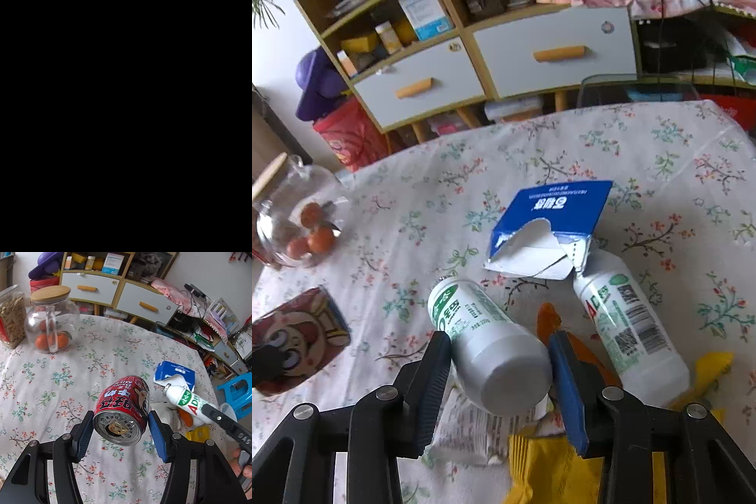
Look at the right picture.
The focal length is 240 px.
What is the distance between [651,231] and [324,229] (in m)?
0.352

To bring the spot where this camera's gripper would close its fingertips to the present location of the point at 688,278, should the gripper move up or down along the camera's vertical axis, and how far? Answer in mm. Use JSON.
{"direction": "up", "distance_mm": 22}

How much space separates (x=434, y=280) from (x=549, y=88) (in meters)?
0.601

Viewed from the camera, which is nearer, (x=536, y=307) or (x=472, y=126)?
(x=536, y=307)

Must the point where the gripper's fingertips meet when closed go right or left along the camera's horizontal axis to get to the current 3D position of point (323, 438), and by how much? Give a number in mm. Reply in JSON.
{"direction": "left", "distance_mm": 50}

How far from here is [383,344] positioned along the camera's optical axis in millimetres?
204

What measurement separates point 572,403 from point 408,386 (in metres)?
0.051

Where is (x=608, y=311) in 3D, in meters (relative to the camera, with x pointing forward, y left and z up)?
(0.139, -0.056, -0.032)

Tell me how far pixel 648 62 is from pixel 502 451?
2.534 ft

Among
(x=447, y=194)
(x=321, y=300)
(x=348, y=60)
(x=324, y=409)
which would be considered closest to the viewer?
(x=321, y=300)

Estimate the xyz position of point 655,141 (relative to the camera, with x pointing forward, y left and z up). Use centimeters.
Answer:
(23.8, -15.6, 11.5)

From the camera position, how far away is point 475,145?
0.317 metres

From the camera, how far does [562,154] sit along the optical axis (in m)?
0.265

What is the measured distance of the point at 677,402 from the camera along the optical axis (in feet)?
0.354

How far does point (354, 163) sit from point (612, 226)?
924 mm

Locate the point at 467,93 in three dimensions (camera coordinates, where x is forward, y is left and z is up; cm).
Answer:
(64.9, 9.6, 42.3)

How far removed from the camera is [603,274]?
149mm

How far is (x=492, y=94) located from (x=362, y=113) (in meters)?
0.474

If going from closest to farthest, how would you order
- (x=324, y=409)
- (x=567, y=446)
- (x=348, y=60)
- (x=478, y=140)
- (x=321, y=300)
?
1. (x=567, y=446)
2. (x=321, y=300)
3. (x=324, y=409)
4. (x=478, y=140)
5. (x=348, y=60)

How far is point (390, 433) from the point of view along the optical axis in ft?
0.192

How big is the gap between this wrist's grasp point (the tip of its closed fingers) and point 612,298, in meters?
0.063

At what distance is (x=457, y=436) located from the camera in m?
0.142

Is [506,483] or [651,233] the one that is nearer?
[506,483]

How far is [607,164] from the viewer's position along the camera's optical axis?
24.0 cm

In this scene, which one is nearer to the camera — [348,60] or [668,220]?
[668,220]

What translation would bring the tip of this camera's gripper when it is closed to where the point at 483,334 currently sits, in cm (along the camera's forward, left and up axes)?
(-2.2, 0.7, 0.7)

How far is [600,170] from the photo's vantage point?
0.780 ft
